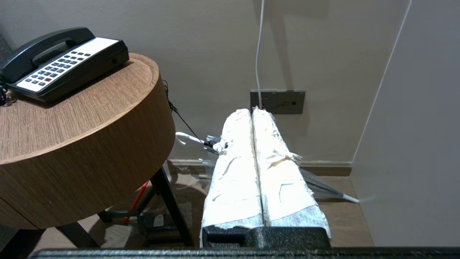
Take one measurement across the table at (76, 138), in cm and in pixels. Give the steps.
Physical span: about 21.7 cm
Endpoints: (61, 101), (105, 208)
Span in the image = sqrt((105 - 61)^2 + (208 - 101)^2) = 116 px
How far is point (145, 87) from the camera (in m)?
0.448
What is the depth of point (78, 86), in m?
0.459
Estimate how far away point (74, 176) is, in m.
0.355
